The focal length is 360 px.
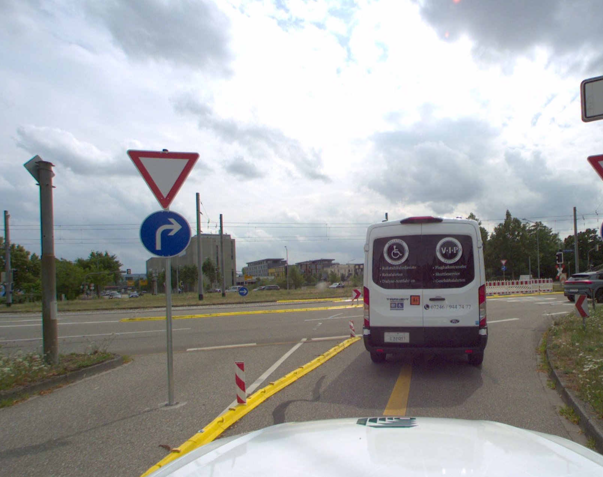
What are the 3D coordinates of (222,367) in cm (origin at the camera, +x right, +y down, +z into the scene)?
(-135, 231, 684)

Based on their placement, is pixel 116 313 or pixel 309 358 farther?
pixel 116 313

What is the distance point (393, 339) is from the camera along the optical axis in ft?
17.1

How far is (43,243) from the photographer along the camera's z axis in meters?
7.91

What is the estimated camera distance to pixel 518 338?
7.62m

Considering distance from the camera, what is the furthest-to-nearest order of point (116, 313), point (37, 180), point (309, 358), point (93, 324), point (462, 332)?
point (116, 313) → point (93, 324) → point (37, 180) → point (309, 358) → point (462, 332)

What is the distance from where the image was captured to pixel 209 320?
15.4 m

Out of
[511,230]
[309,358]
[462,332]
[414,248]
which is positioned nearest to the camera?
[462,332]

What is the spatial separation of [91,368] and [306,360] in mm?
3629

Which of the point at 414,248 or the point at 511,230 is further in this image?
the point at 511,230

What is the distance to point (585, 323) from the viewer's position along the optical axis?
687 centimetres

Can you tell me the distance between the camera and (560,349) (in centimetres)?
536

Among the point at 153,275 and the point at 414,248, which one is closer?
the point at 414,248

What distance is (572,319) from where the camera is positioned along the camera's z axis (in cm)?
716

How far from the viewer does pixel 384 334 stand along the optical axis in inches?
214

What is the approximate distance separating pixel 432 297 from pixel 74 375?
234 inches

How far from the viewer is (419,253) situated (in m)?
5.27

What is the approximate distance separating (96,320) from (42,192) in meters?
12.6

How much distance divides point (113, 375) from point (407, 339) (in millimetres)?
5105

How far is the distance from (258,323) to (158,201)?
9046 millimetres

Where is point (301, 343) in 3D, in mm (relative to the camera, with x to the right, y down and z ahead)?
(48, 2539, 8876)

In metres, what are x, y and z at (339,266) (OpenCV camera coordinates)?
(6.51, 4.55, 58.64)

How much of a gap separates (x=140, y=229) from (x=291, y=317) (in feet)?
34.3
